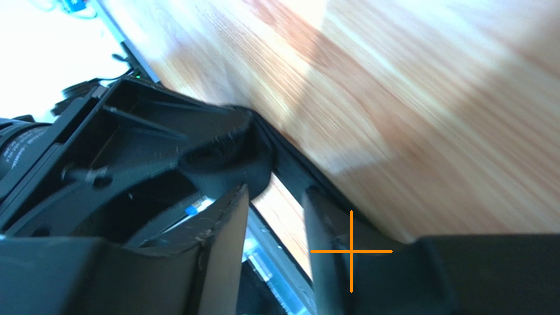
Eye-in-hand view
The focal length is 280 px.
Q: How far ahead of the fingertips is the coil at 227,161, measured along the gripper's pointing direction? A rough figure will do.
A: About 14 mm along the axis.
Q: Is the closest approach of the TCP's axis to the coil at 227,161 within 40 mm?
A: yes
